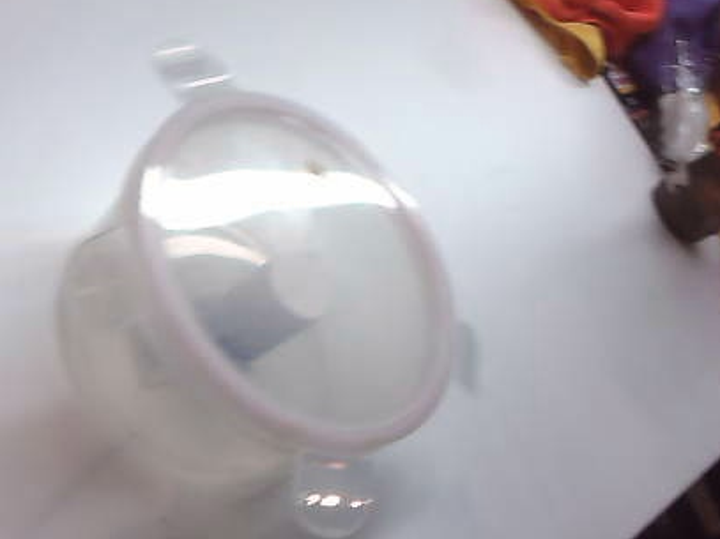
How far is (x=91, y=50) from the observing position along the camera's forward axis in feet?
1.306

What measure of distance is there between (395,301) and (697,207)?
0.508 meters

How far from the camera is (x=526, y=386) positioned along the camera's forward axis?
51.6cm

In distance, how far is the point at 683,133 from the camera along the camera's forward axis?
0.835 metres

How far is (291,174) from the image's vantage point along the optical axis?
34.3 cm

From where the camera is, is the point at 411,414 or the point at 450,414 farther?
the point at 450,414

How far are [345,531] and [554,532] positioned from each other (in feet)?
0.532

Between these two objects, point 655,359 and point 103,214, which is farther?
point 655,359

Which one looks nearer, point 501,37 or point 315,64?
point 315,64

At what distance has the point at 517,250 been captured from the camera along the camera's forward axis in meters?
0.585

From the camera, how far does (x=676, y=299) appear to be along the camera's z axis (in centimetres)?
72.4

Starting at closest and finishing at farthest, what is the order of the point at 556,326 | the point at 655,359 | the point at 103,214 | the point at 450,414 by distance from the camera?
the point at 103,214 < the point at 450,414 < the point at 556,326 < the point at 655,359

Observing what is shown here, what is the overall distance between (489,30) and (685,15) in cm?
29.2

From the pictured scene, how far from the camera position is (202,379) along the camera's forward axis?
0.262 metres

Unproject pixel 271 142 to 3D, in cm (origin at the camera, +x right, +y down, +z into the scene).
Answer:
(-3.7, -5.4, 33.7)

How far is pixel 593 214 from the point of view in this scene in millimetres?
692

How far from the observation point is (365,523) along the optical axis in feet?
1.246

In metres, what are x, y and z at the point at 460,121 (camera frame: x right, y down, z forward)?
(0.077, -0.114, 0.616)

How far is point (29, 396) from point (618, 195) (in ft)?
1.920

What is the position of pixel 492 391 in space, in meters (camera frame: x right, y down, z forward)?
(0.080, 0.074, 0.492)

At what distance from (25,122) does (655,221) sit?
0.600 m

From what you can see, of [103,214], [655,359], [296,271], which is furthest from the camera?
[655,359]

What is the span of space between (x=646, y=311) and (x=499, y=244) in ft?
0.589
